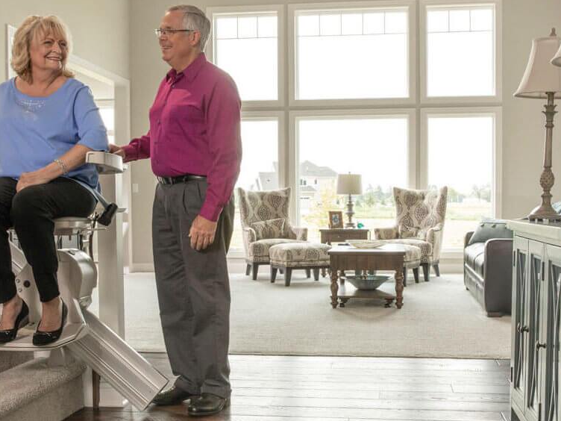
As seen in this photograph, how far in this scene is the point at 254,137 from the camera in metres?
9.16

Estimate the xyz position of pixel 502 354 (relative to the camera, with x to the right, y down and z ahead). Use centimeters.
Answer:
(128, 83, 395)

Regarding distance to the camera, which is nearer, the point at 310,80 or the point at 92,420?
the point at 92,420

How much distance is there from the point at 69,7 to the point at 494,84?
5.08 metres

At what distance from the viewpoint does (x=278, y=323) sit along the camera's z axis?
5.00 m

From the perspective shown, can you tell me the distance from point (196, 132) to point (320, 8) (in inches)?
258

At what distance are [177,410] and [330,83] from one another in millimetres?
6732

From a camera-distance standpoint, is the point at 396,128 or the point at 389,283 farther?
the point at 396,128

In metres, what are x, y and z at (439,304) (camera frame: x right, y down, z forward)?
(1.37, 0.81, 5.96)

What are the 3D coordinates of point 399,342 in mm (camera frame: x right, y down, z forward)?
(740, 823, 4272)

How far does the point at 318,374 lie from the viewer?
3.52m

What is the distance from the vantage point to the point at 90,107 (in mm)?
2521

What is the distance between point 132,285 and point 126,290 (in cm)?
46

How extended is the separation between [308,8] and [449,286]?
4.02 metres

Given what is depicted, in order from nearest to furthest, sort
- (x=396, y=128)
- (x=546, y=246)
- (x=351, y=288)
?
1. (x=546, y=246)
2. (x=351, y=288)
3. (x=396, y=128)

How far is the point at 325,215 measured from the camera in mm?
9098

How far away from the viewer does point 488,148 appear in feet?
28.7

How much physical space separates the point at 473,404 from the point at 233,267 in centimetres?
625

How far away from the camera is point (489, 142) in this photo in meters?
8.72

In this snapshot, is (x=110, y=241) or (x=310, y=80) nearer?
(x=110, y=241)

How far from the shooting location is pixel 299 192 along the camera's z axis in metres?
9.13

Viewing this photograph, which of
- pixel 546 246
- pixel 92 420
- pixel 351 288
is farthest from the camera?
pixel 351 288

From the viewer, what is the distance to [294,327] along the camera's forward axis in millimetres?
4857
